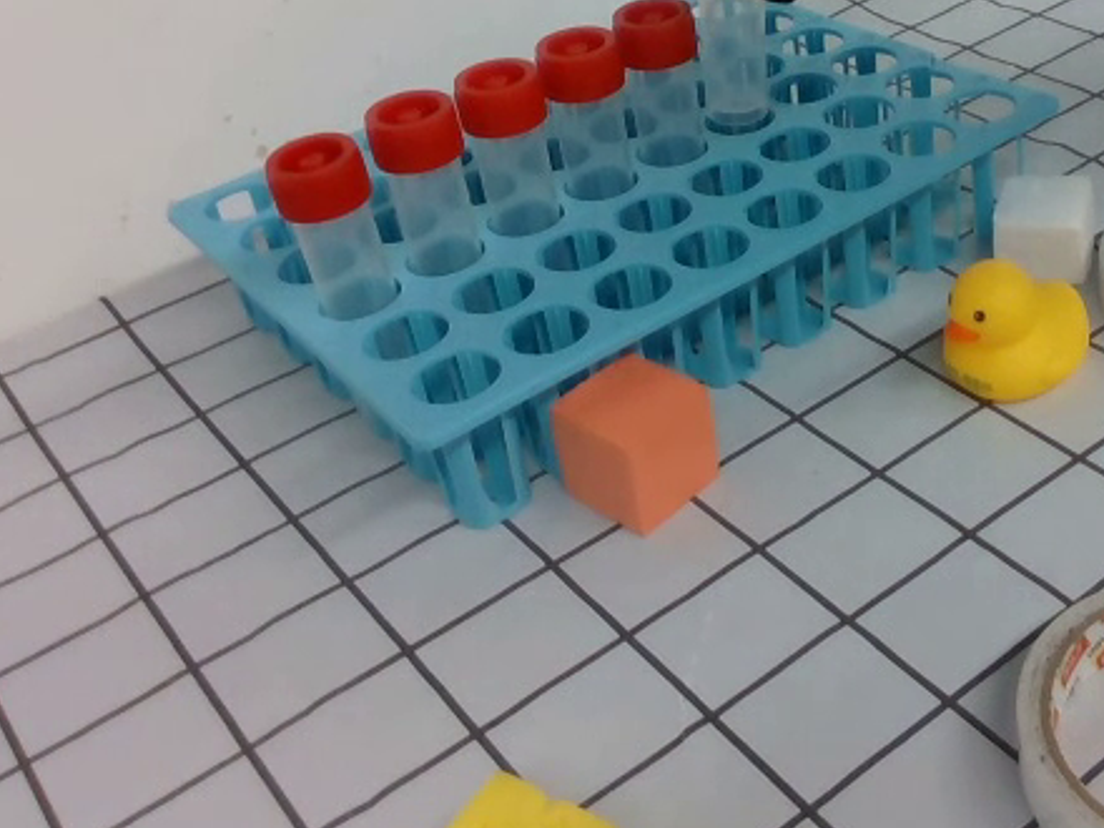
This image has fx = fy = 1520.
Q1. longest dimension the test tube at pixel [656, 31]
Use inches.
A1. 2.3 inches

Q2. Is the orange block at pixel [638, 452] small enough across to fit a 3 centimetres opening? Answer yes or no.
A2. no

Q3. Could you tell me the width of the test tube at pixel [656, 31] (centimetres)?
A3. 2.4 centimetres

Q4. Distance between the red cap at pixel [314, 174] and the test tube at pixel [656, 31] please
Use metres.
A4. 0.126 metres

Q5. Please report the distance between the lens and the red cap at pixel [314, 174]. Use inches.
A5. 17.6 inches

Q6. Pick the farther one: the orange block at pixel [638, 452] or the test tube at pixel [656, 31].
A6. the test tube

